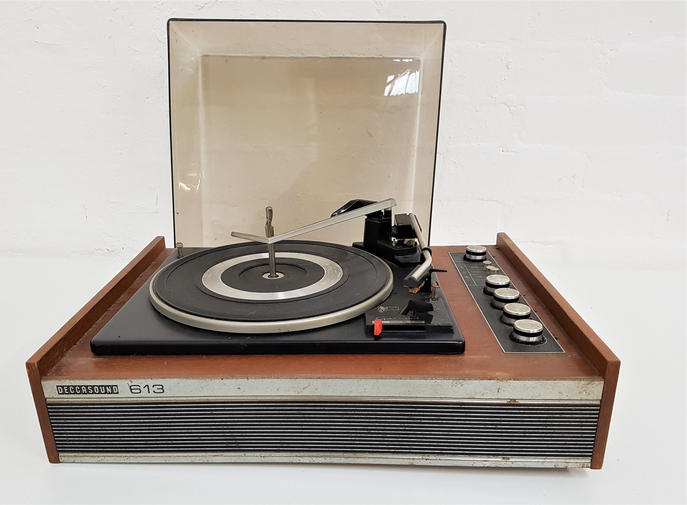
Prompt: What would you say the width of the clear plastic dust cover is?
Response: 37.6 centimetres

Prompt: Exceeds 20 centimetres in width: the record player?
Response: yes

Prompt: Estimate the camera's range to the turntable platter.
Response: 94.5 centimetres

Prompt: Find the distance between the record player and the camera.
Response: 99.4 centimetres

Prompt: Along its longest axis, how long is the turntable platter?
Response: 26.1 centimetres

